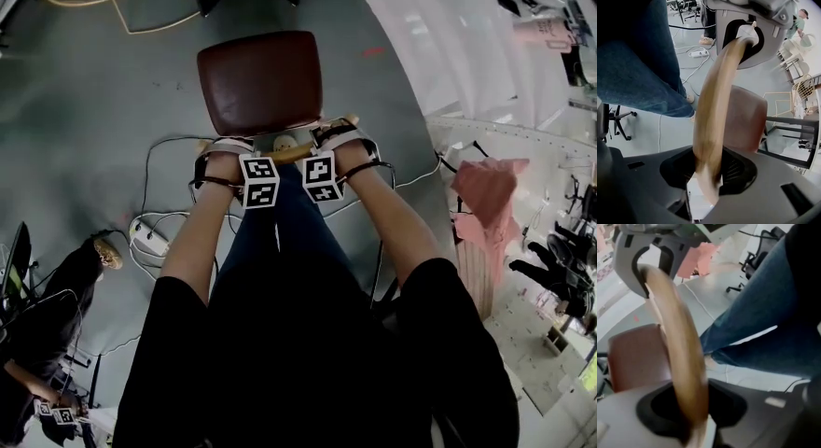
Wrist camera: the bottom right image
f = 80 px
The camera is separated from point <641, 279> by 6.8 cm.
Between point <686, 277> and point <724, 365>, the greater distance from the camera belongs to point <686, 277>.
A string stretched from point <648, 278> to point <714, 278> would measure 140.0 cm.
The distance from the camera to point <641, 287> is 7.5 cm.
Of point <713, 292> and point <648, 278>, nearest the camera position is point <648, 278>.
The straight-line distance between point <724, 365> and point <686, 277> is 133.4 cm.
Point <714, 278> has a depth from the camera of 114.2 cm.
